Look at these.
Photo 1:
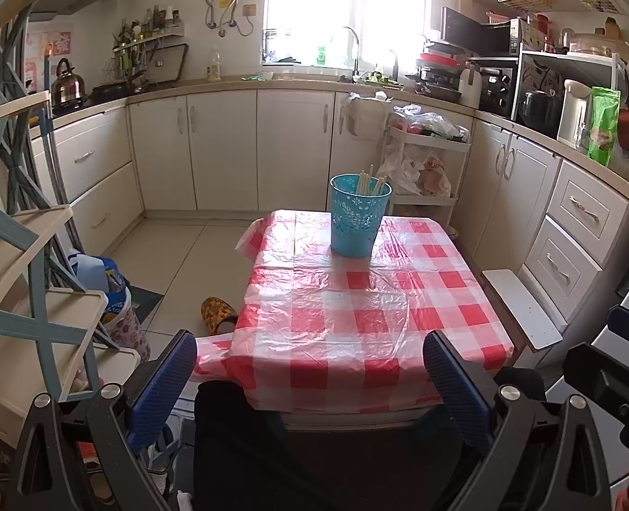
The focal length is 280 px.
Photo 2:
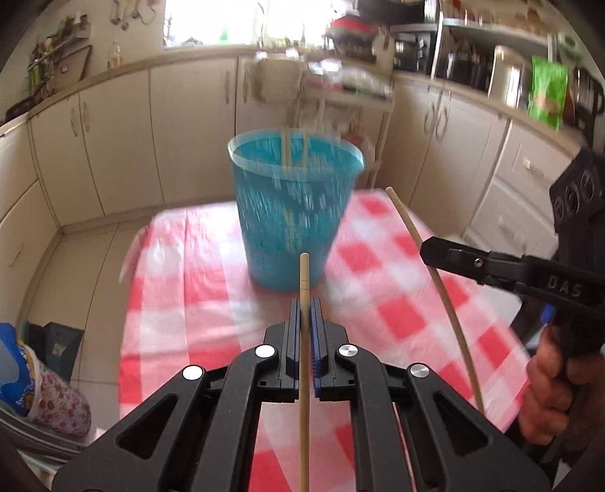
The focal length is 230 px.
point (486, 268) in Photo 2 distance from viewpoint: 96 mm
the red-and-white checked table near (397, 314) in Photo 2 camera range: 265 mm
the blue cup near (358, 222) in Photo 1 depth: 574 mm
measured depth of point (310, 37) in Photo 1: 1440 mm
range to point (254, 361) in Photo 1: 386 mm
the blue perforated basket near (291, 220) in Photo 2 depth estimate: 196 mm
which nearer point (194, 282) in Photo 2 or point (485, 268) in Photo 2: point (485, 268) in Photo 2
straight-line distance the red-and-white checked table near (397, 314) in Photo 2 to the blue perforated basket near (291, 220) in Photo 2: 181 mm
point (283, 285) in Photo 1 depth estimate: 536 mm
